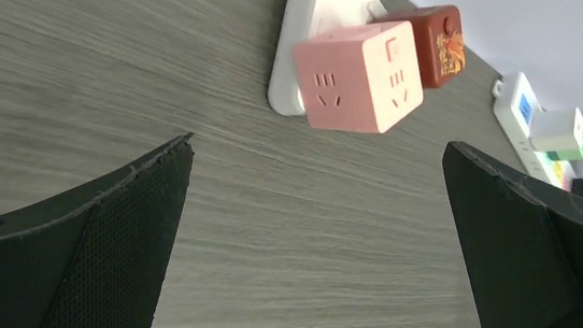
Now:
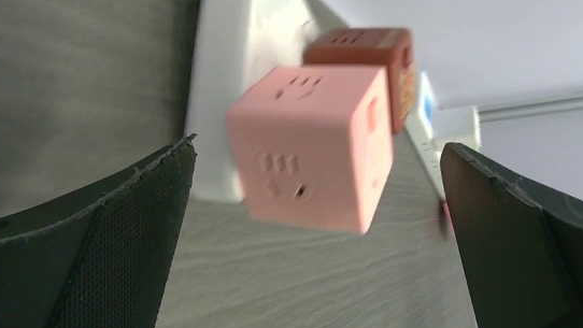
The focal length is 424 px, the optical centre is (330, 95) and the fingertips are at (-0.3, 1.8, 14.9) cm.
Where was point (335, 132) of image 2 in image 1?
[354, 52]
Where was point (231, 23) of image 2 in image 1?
out of view
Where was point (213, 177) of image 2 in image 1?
[286, 96]
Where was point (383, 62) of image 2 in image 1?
[416, 22]
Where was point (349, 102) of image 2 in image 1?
[368, 35]
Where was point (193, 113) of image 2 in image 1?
[278, 53]
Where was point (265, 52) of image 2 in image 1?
[329, 15]
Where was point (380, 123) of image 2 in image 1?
[403, 60]
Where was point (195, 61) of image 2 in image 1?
[283, 21]
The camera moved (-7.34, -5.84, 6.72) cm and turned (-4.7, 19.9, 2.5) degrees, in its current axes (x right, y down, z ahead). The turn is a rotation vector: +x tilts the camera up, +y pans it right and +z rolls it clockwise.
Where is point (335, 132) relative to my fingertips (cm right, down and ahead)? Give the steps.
In image 1: (354, 52)
Lens distortion: small
With the camera's turn undone = (354, 52) rotated by (4.7, -19.9, -2.5) degrees = (200, 16)
Shift in x = 200 − 335 = -135 px
Pixels from centre = 200 − 330 = -130 px
Depth = (focal length × move right − pixels from centre × move ahead) ÷ shift = (424 × (-7.34) − (-130) × 6.72) ÷ (-135) = (-3112.16 − (-873.6)) ÷ (-135) = -2238.56 ÷ (-135) = 16.6 cm
Right of the camera = (x − centre x) × depth ÷ focal length = (335 − 330) × 16.6 ÷ 424 = 0.2 cm
Down from the camera = (y − centre y) × depth ÷ focal length = (132 − 95) × 16.6 ÷ 424 = 1.4 cm
Offset = (right, down, depth) − fingertips = (0.2, 1.4, 16.6) − (-0.3, 1.8, 14.9) = (0.5, -0.4, 1.7) cm
Between the fingers? maybe
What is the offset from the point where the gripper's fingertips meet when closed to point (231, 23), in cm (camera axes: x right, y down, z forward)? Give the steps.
In image 1: out of view, so can't triangulate
Depth by eye ≈ 20.3 cm
Right of the camera = (x − centre x) × depth ÷ focal length = (231 − 330) × 20.3 ÷ 424 = -4.7 cm
Down from the camera = (y − centre y) × depth ÷ focal length = (23 − 95) × 20.3 ÷ 424 = -3.4 cm
Offset = (right, down, depth) − fingertips = (-4.7, -3.4, 20.3) − (-0.3, 1.8, 14.9) = (-4.4, -5.2, 5.4) cm
Between the fingers? no
